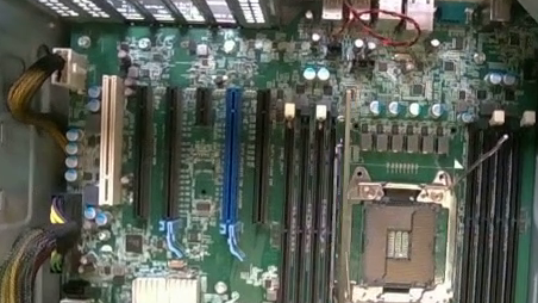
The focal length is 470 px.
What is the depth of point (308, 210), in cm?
31.9
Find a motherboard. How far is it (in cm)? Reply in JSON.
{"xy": [267, 178], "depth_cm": 31.7}
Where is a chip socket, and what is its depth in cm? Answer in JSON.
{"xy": [399, 233], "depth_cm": 31.9}
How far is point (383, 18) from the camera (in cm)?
29.0
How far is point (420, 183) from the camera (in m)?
0.319
